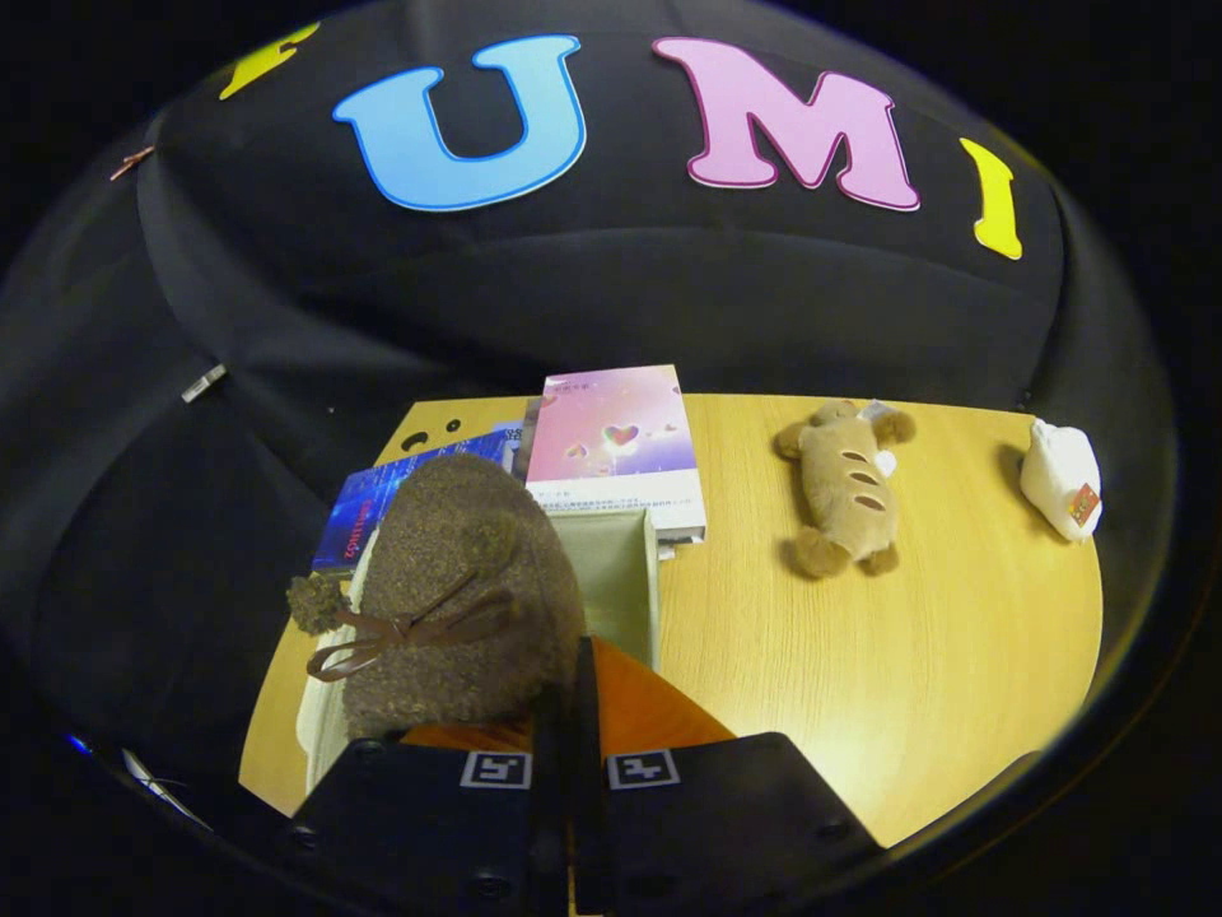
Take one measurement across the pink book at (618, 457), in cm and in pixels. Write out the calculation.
Physical span ≈ 15.9 cm
Endpoints: (528, 465), (694, 451)
Apparent span = √((694 − 528)² + (465 − 451)²) = 167 px
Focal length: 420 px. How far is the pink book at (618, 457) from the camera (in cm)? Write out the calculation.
Distance from the camera = focal length × physical span ÷ apparent span = 420 × 15.9 ÷ 167 = 40.0 cm
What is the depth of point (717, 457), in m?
0.486
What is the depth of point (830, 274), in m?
0.436
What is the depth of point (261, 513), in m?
0.731
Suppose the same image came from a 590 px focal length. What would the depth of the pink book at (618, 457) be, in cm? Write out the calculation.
Distance from the camera = focal length × physical span ÷ apparent span = 590 × 15.9 ÷ 167 = 56.2 cm
